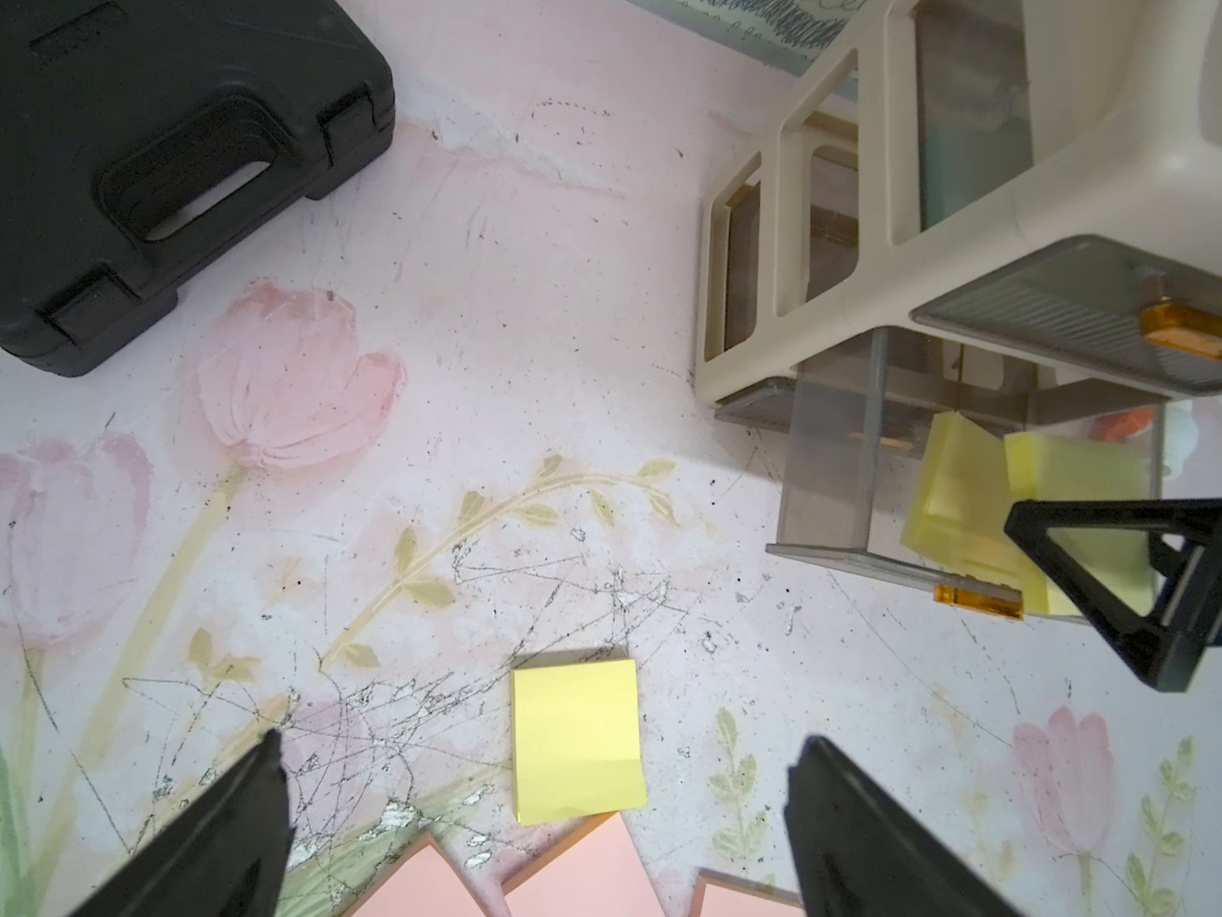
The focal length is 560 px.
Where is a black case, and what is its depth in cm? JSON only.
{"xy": [26, 115], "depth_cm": 25.0}
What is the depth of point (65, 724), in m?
0.273
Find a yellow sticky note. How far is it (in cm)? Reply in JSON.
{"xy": [576, 704], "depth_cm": 32.9}
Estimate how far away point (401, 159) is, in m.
0.362
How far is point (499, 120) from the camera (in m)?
0.385
